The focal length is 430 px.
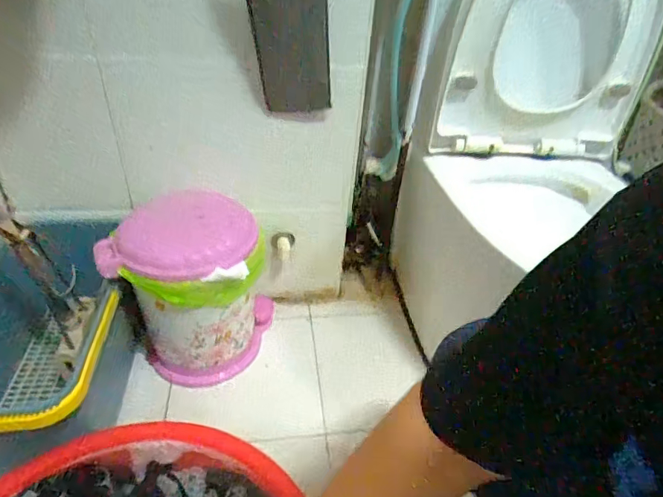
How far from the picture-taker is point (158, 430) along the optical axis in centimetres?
64.0

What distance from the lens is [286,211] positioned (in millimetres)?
985

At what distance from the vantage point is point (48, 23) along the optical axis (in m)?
0.668

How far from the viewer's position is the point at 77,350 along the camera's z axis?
73.5cm

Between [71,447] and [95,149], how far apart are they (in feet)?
1.765

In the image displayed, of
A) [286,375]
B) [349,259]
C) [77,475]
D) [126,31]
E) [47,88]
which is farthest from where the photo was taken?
[349,259]

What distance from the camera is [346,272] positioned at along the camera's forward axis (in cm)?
120.9

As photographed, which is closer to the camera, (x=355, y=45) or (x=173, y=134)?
(x=355, y=45)

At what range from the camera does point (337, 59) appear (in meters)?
0.680

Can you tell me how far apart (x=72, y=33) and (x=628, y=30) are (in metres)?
0.909

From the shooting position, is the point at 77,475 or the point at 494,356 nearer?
the point at 494,356

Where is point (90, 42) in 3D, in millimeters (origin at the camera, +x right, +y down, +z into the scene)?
(-384, -329, 692)

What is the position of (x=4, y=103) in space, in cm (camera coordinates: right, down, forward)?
(-57.6, -25.5, 76.3)

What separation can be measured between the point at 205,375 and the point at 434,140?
0.670 m

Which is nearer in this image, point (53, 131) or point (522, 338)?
point (522, 338)

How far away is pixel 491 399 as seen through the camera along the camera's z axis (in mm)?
323

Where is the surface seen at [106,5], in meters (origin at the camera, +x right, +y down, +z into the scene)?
(-0.336, -0.362, 0.646)

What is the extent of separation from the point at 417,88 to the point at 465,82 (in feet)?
0.383

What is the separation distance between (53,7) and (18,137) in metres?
0.282

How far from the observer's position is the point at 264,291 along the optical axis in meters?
1.082

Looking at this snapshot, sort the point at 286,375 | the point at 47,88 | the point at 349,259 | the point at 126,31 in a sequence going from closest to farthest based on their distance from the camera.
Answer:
the point at 126,31
the point at 47,88
the point at 286,375
the point at 349,259

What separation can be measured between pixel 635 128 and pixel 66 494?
1.365 meters

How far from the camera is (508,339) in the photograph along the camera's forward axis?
1.046ft
